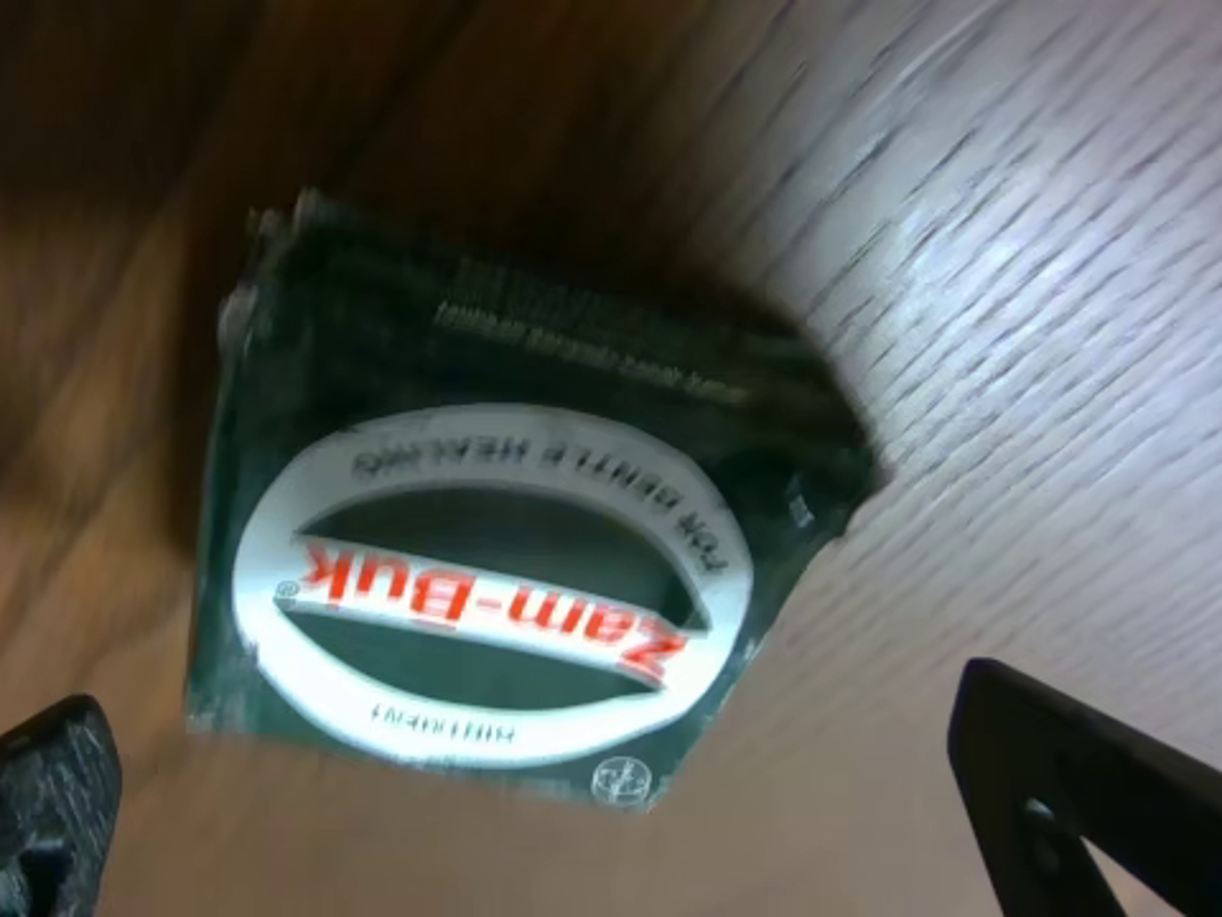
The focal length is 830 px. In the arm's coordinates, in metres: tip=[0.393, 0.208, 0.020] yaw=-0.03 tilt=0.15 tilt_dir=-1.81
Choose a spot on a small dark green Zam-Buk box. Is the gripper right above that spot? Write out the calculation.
Small dark green Zam-Buk box: at (535, 480)
Going straight down, the gripper lands at: (514, 716)
Error right in the picture ≈ 0.003 m
Error up in the picture ≈ 0.035 m
Picture right, in the arm's axes = (cos(yaw), sin(yaw)) = (cos(-0.03), sin(-0.03)) = (1.000, -0.030)
Picture up, in the arm's axes = (-sin(yaw), cos(yaw)) = (0.030, 1.000)
Move = error right × picture right + error up × picture up = 0.003 × (1.000, -0.030) + 0.035 × (0.030, 1.000) = (0.004, 0.035) m
New position = tip + move = (0.393, 0.208) + (0.004, 0.035) = (0.397, 0.243) m
Length of the move = √(0.004² + 0.035²) = 0.035 m
Lined up (within 0.02 m)? 0.035 ≥ 0.02, so no
